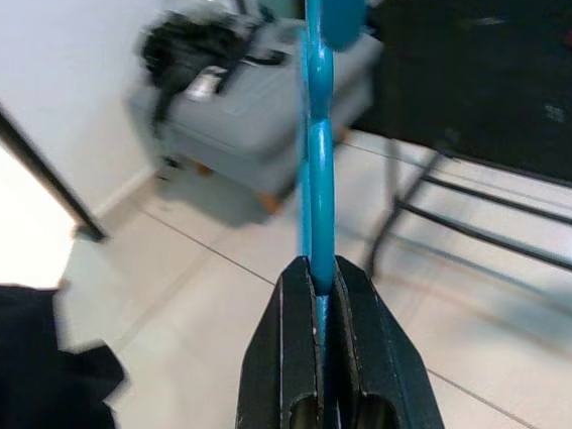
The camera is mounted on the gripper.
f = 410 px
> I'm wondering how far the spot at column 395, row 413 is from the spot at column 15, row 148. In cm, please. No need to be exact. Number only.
118
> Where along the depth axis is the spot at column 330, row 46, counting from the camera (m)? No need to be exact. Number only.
0.11
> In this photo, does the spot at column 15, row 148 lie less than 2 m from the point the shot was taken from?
yep
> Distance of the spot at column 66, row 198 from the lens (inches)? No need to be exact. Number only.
44
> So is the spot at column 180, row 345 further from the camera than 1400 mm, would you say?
nope
